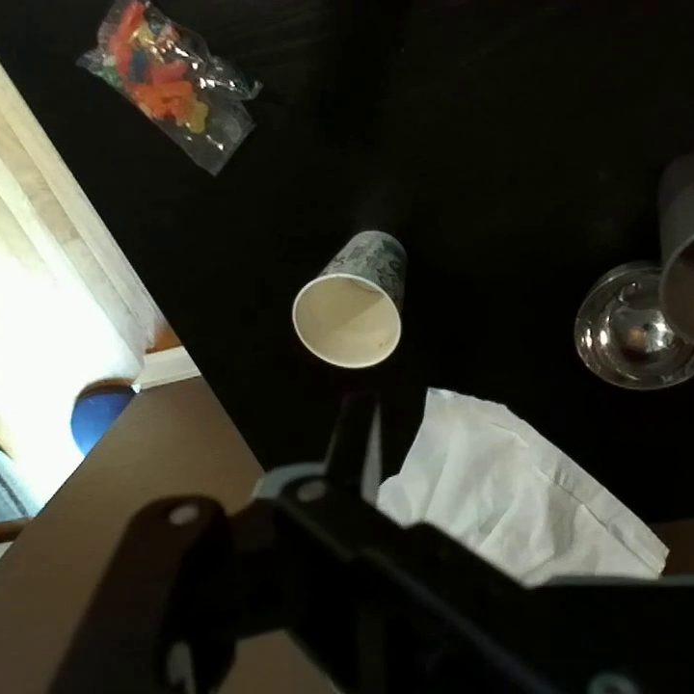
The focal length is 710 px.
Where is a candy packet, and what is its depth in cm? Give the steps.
Location: (167, 88)
Edge pixels: (145, 115), (203, 39)
Size in pixels = √((203 − 145)² + (115 − 39)²) = 96 px
True size ≈ 8.0 cm
Distance = focal length × true size ÷ size in pixels = 710 × 8.0 ÷ 96 = 59.2 cm
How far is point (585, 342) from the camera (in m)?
0.610
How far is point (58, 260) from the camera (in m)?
1.605
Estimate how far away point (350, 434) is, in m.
0.138
